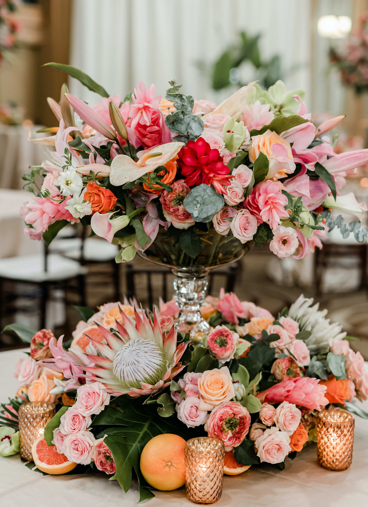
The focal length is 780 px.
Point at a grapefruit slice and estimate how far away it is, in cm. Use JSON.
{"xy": [50, 458], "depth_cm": 138.5}
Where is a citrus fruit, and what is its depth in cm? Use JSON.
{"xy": [163, 462], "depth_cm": 131.4}
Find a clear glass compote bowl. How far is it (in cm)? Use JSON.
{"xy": [194, 272], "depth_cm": 161.7}
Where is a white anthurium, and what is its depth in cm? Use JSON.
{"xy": [143, 164], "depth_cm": 134.3}
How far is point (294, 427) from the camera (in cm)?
137.4
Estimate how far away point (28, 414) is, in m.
1.424
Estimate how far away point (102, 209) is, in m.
1.346
